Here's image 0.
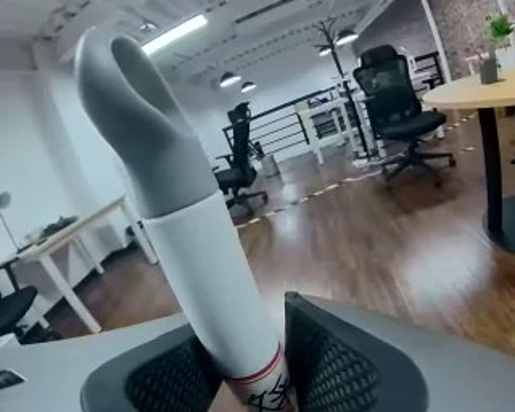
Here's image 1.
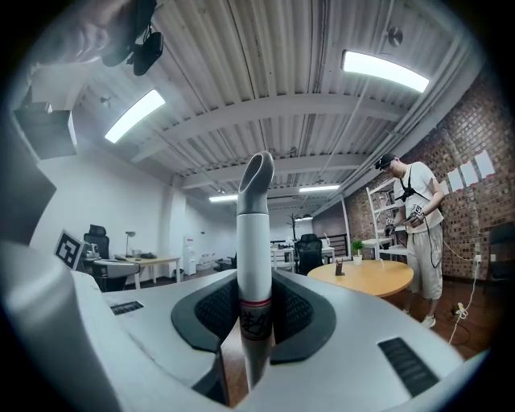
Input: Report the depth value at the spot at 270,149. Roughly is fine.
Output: Looks like 3.0m.
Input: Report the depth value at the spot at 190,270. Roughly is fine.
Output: 3.8m, roughly.
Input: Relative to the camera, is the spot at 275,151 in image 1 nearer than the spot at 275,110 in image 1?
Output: no
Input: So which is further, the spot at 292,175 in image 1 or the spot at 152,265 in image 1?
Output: I'd go with the spot at 292,175 in image 1.
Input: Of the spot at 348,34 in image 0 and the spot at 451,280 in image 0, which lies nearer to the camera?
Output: The spot at 451,280 in image 0 is nearer.
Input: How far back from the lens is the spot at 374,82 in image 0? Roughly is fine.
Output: 2.2m.
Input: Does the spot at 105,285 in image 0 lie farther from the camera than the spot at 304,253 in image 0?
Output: yes
